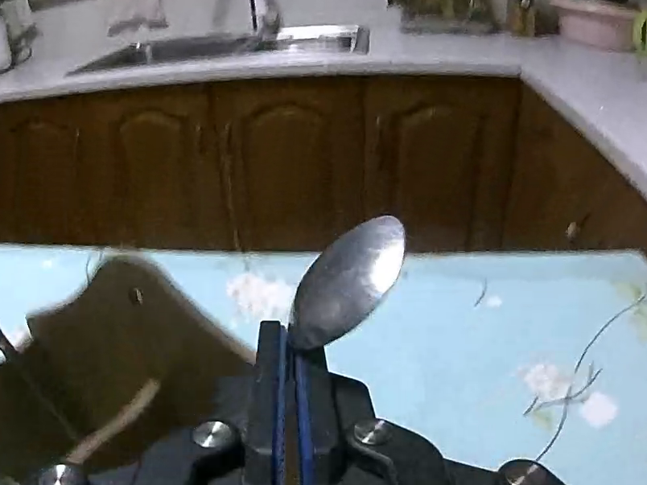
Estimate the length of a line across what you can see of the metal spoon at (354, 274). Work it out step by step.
Actual size ~ 3.6 cm
Opposite edges: (289, 340), (402, 227)
Size in pixels = sqrt((402 - 289)**2 + (340 - 227)**2) = 160 px
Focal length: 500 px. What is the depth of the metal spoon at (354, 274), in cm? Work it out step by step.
Depth = focal length * actual size / size in pixels = 500 * 3.6 / 160 = 11.2 cm
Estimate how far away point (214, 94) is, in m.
1.146
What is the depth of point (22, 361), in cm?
18.3
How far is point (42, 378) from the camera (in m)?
0.188
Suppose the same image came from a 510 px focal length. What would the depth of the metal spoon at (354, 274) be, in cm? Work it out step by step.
Depth = focal length * actual size / size in pixels = 510 * 3.6 / 160 = 11.5 cm
